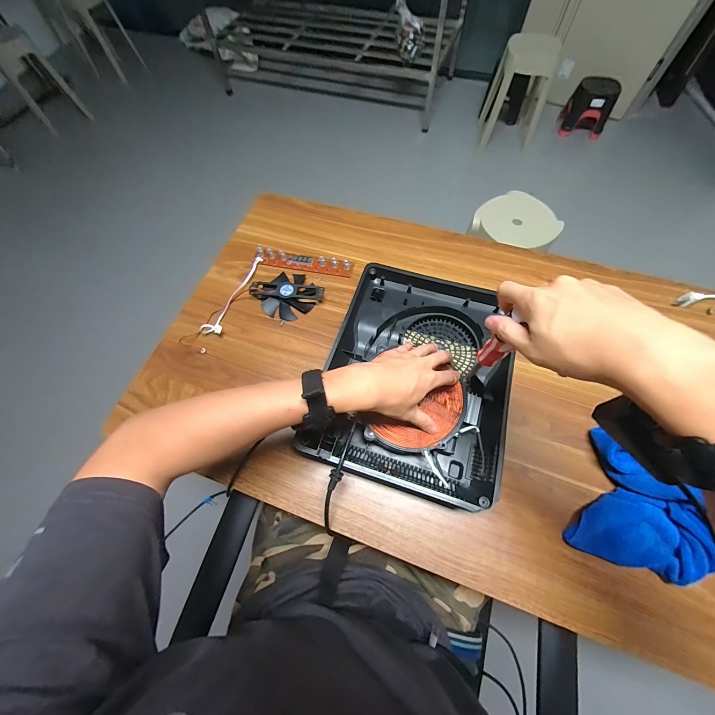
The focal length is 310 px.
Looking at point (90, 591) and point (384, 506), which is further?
point (384, 506)

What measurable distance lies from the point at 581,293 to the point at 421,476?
1.014ft

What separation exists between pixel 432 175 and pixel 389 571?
233.5 centimetres

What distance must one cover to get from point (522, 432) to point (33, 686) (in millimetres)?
538

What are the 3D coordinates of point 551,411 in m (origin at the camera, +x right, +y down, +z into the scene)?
(0.300, 0.084, 0.476)

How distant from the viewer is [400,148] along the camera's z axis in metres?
2.18

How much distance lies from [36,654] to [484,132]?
2.53 m

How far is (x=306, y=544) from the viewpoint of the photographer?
557mm

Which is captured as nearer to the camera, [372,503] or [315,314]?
[372,503]

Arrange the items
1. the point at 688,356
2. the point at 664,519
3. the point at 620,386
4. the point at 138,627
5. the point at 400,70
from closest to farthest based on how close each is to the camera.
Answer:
the point at 688,356
the point at 620,386
the point at 138,627
the point at 664,519
the point at 400,70

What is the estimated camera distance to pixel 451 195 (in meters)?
2.12

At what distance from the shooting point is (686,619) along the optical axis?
14.13 inches

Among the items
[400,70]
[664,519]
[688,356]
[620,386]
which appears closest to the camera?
[688,356]

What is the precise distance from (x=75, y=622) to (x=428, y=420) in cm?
36.5

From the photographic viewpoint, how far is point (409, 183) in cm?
220.9

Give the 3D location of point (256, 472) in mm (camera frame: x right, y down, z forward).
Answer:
(-154, 175, 466)

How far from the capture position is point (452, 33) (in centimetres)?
201.4

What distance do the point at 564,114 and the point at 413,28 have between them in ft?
3.64

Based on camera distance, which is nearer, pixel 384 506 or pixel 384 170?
pixel 384 506

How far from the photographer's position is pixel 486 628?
0.62 m

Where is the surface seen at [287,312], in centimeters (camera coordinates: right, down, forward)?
(-13.0, -8.3, 57.1)

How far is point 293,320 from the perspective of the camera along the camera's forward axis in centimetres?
56.9

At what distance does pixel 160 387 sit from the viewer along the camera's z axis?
1.772ft
